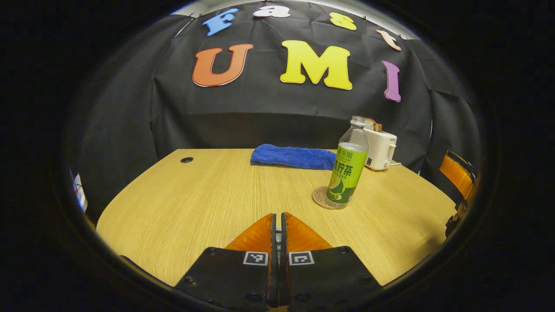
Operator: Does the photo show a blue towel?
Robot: Yes.
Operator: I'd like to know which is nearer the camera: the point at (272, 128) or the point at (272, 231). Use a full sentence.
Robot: The nearer to the camera, of the point at (272, 128) and the point at (272, 231), is the point at (272, 231).
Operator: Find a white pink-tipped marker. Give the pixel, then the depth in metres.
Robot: I can't spot any white pink-tipped marker.
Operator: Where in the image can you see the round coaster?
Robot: (323, 198)
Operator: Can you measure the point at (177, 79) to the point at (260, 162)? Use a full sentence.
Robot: A straight line from the point at (177, 79) to the point at (260, 162) would be 0.658 meters long.
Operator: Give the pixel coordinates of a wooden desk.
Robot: (195, 203)
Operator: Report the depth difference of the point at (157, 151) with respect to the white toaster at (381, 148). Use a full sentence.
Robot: The distance from the camera to the point at (157, 151) exceeds that to the white toaster at (381, 148) by 0.176 meters.
